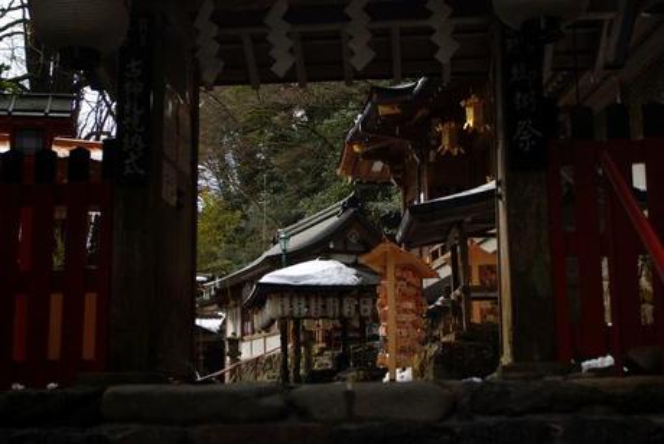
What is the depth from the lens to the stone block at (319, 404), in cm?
437.5
